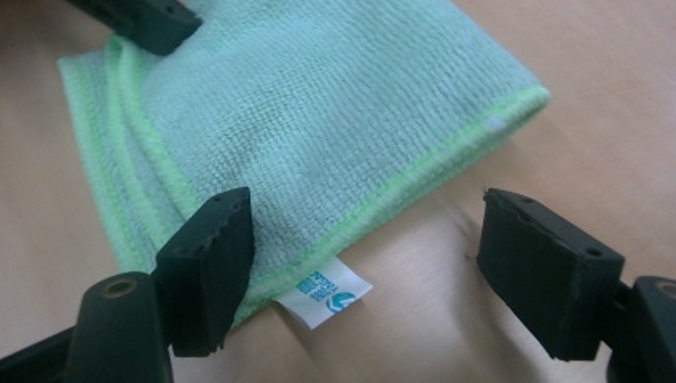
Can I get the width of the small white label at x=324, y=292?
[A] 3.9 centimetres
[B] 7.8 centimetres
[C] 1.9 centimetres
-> [C]
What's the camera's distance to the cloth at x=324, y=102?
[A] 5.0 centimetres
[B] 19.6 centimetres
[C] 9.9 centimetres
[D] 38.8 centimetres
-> [C]
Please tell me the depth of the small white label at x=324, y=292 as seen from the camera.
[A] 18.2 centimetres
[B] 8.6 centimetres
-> [B]
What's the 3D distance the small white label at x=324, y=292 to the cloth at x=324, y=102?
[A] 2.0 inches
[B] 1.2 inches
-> [A]
